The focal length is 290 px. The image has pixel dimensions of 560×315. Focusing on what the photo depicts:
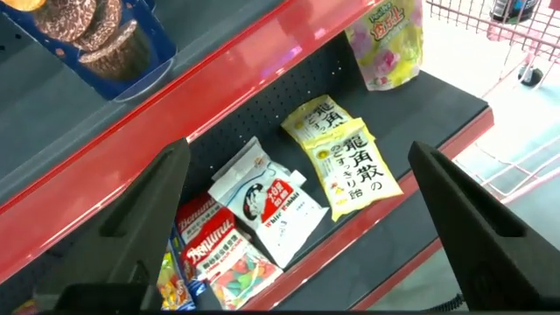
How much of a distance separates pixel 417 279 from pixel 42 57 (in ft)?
3.34

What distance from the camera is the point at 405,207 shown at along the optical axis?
0.89 metres

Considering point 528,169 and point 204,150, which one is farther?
point 528,169

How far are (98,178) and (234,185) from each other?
1.286 ft

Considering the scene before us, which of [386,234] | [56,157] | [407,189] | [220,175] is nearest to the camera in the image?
[56,157]

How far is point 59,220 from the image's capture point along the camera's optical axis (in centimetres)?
20.1

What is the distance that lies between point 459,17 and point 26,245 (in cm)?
77.0

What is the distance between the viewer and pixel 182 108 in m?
0.20

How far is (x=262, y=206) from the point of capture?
0.55 m

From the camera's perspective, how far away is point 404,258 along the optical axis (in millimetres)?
824

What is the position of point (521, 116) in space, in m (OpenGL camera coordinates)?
(0.917, 0.184, -1.081)

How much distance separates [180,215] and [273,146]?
0.27 meters

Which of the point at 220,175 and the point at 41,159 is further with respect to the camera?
the point at 220,175

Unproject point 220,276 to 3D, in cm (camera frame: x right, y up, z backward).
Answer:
(-10.7, -20.3, -52.4)

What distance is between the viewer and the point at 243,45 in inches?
7.85

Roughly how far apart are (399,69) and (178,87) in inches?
21.86

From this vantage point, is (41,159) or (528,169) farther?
(528,169)

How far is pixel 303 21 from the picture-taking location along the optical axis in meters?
0.21

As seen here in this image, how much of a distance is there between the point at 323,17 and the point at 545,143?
3.953ft

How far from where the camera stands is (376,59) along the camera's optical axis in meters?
0.60

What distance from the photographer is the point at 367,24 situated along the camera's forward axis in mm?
568

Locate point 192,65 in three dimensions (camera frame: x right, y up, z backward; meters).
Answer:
(-0.059, 0.068, -0.195)

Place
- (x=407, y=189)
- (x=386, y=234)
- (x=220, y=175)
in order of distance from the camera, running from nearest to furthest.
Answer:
(x=407, y=189)
(x=220, y=175)
(x=386, y=234)
